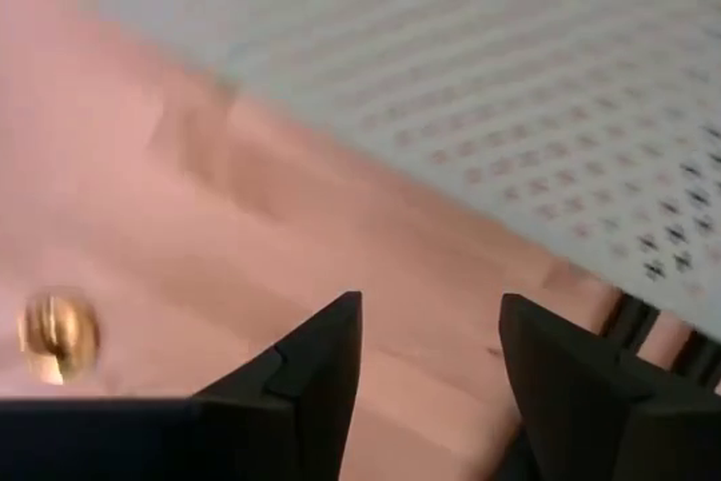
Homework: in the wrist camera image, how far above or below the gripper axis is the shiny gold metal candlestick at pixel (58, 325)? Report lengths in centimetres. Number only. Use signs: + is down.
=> 13
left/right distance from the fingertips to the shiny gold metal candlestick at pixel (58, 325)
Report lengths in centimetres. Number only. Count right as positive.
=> -28
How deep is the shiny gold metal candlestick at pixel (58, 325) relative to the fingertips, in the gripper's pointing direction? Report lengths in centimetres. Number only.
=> 20
